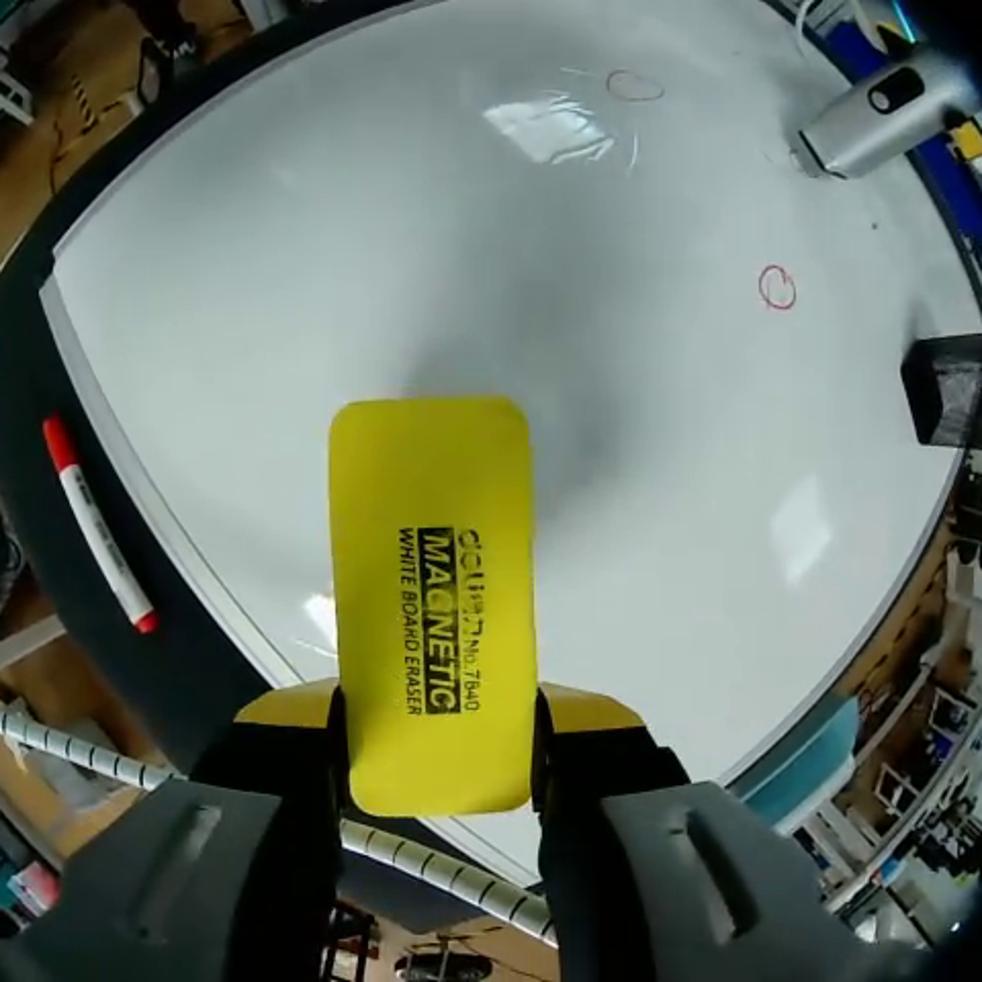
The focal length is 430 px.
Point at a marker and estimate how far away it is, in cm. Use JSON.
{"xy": [136, 604], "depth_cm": 18.9}
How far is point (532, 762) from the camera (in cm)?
8.2
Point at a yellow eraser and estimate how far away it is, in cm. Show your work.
Position in the image: (432, 489)
Edge pixels: (339, 610), (533, 603)
Apparent size = √((533 - 339)² + (610 - 603)²) = 194 px
True size ≈ 4.1 cm
Distance = focal length · true size / apparent size = 430 · 4.1 / 194 = 9.1 cm
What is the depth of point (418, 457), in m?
0.090
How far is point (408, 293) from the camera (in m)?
0.176
